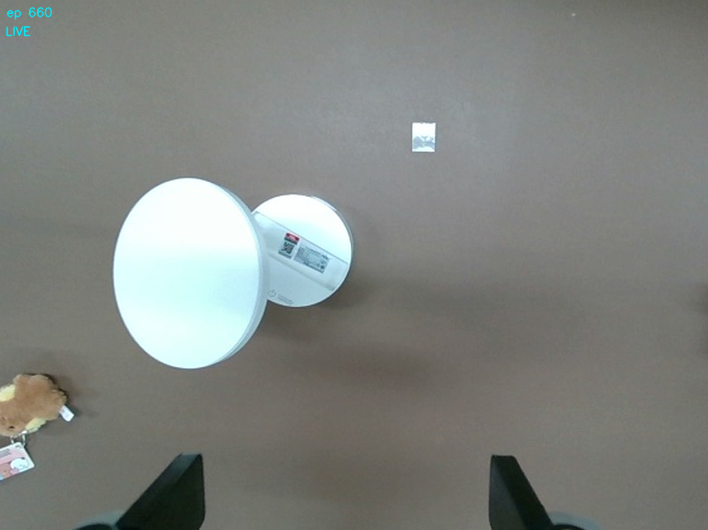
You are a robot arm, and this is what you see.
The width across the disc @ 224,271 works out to 94 millimetres.
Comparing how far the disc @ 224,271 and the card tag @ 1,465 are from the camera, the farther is the card tag.
